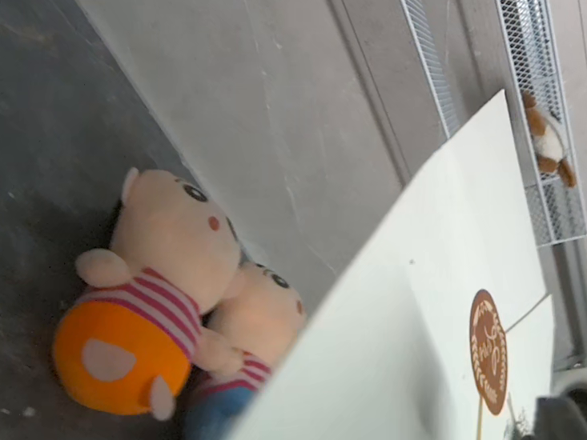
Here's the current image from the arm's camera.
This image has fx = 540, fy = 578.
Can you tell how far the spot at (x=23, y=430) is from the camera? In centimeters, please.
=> Looks like 41.0 cm.
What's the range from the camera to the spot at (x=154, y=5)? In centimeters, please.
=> The depth is 58.5 cm.
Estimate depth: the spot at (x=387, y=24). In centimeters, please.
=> 57.7 cm, roughly.
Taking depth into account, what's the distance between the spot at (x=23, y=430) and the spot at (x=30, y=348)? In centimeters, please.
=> Approximately 4.6 cm.
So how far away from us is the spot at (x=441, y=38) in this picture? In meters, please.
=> Looks like 0.580 m.
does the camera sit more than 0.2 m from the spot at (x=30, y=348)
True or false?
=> true
